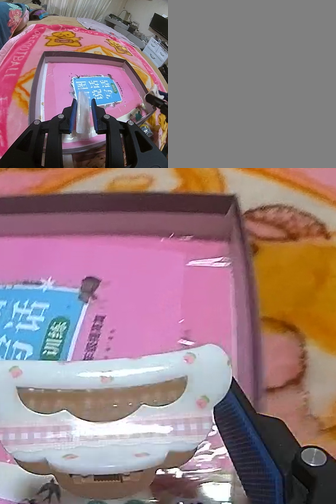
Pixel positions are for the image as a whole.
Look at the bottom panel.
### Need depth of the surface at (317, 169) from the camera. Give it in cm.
33.7

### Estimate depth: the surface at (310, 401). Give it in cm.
19.4

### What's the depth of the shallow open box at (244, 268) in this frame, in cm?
21.3

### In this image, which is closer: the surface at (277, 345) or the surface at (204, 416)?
surface at (204, 416)

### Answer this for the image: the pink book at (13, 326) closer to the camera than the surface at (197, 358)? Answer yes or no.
No

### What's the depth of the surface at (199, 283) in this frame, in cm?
24.3

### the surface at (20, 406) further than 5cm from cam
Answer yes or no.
Yes

